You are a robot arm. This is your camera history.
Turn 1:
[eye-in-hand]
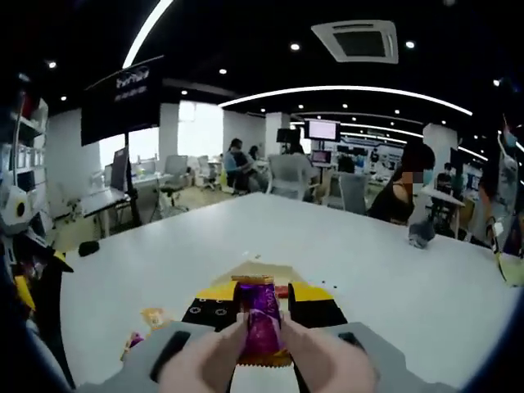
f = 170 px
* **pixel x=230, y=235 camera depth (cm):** 60
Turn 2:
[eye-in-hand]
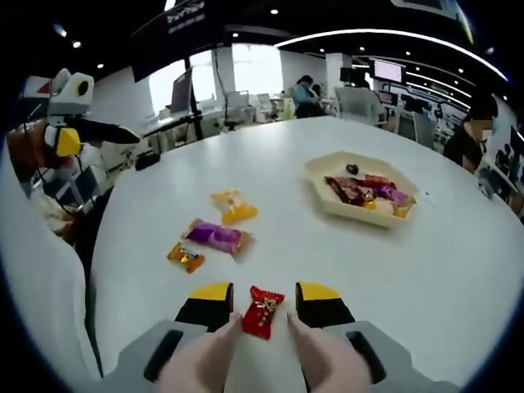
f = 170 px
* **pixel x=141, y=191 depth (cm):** 34
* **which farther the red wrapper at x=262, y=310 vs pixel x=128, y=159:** pixel x=128, y=159
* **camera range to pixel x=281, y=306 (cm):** 13
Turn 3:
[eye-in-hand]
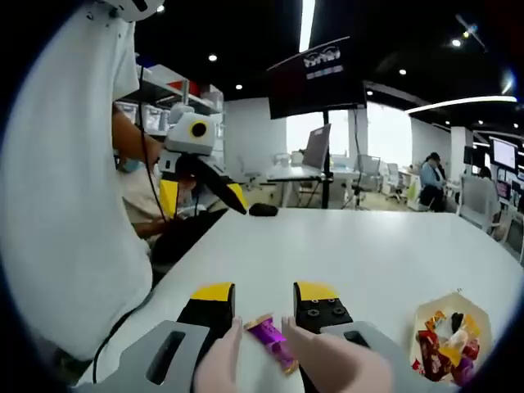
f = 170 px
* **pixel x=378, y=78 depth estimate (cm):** 244
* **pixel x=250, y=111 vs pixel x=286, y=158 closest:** pixel x=286, y=158
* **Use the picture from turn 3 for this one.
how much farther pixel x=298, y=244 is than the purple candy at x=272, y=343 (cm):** 25
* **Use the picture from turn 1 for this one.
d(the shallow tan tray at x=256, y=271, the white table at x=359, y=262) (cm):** 31
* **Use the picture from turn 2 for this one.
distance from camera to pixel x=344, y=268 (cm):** 16
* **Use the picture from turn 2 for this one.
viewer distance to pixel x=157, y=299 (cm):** 14
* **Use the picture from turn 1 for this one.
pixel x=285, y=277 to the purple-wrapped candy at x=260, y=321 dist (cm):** 31
